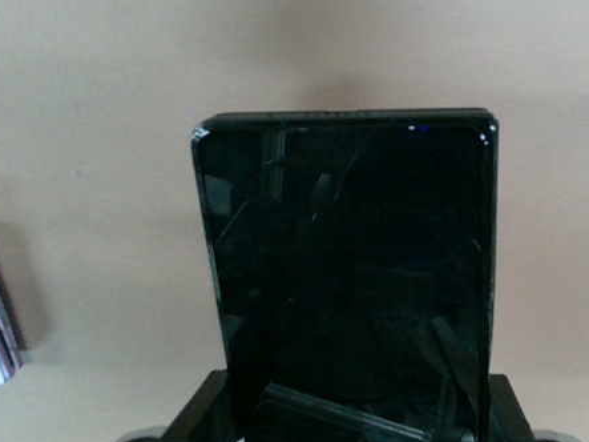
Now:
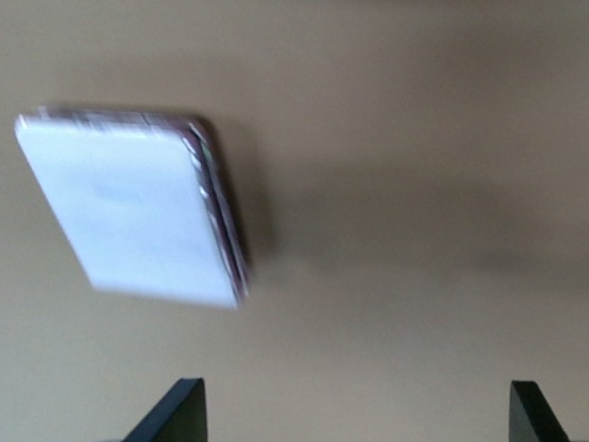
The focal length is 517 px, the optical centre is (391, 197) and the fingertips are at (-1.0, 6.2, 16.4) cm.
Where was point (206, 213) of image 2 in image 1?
out of view
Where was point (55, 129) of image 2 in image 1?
out of view
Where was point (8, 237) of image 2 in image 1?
out of view
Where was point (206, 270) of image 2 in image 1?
out of view
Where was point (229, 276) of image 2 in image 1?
out of view
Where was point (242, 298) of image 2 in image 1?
[10, 372]
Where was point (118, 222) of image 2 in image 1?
out of view
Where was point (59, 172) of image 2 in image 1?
out of view
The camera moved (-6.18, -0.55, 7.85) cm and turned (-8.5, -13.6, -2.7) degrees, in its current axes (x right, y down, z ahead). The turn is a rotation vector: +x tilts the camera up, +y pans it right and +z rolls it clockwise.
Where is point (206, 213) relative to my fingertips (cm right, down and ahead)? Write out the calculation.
Same point in image 1: out of view, so can't triangulate
Estimated depth ≈ 19.9 cm
Right of the camera = (x − centre x) × depth ÷ focal length = (206 − 391) × 19.9 ÷ 517 = -7.1 cm
Down from the camera = (y − centre y) × depth ÷ focal length = (213 − 197) × 19.9 ÷ 517 = 0.6 cm
Offset = (right, down, depth) − fingertips = (-7.1, 0.6, 19.9) − (-1.0, 6.2, 16.4) = (-6.1, -5.6, 3.5) cm
Would closing now pinch that exact spot? no
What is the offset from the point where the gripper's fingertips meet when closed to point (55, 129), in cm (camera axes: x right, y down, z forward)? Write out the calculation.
Same point in image 1: out of view, so can't triangulate
Estimated depth ≈ 18.8 cm
Right of the camera ≈ -12.4 cm
Down from the camera ≈ -2.5 cm
Offset = (right, down, depth) − fingertips = (-12.4, -2.5, 18.8) − (-1.0, 6.2, 16.4) = (-11.4, -8.7, 2.4) cm
Would closing now pinch that exact spot? no
